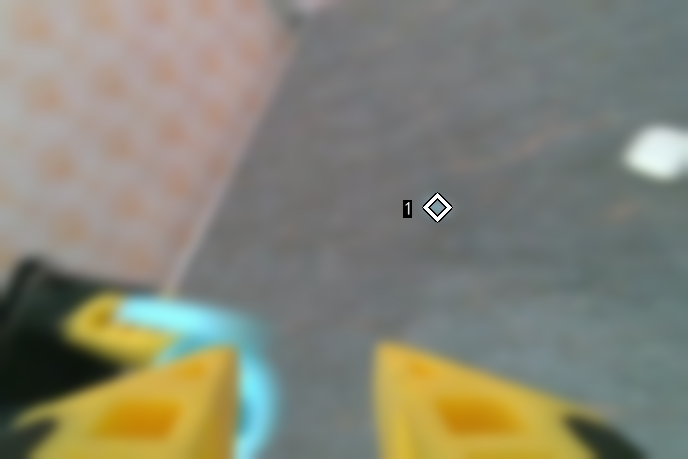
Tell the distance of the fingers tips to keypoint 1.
about 45.0 centimetres
